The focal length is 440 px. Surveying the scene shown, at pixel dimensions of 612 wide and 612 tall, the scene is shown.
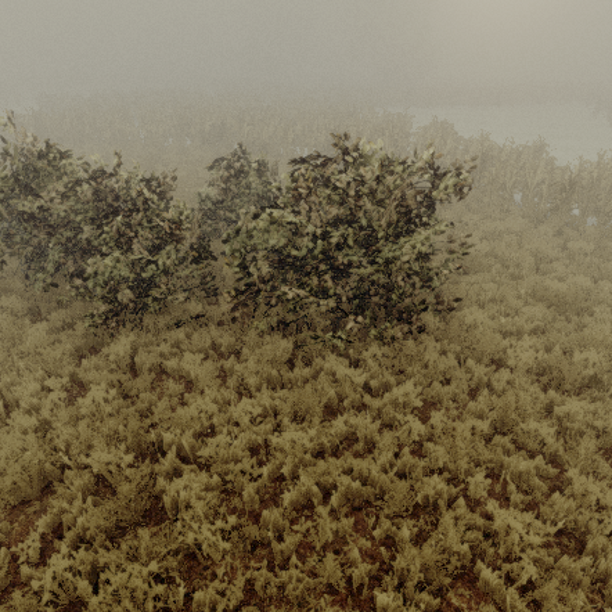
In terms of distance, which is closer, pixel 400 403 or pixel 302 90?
pixel 400 403

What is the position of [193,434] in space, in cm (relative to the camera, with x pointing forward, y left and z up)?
(619, 157, -179)

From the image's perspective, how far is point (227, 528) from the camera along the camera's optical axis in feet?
15.8

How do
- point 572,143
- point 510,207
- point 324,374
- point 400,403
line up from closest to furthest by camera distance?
point 400,403 → point 324,374 → point 510,207 → point 572,143

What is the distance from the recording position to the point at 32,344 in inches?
306

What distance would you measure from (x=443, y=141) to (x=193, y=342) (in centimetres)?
1579

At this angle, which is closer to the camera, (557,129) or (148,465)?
(148,465)

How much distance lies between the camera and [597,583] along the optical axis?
446 centimetres

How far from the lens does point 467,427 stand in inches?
231

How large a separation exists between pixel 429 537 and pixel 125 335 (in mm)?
5952

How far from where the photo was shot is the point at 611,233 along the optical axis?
39.4 ft

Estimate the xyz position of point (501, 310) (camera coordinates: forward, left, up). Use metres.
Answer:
(8.99, -4.04, -0.11)

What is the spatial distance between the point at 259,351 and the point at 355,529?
10.8 ft

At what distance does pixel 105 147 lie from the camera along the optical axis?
2327 centimetres

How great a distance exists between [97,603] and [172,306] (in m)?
5.23

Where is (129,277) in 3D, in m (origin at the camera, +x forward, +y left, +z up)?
(8.12, 3.17, 0.50)

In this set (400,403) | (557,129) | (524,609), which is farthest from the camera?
(557,129)

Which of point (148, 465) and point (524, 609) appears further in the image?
point (148, 465)

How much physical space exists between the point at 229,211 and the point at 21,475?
783 cm

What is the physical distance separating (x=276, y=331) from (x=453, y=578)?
17.2 feet

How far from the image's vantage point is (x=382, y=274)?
765 centimetres

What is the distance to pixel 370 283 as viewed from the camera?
7.76 metres

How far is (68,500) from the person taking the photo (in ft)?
17.8
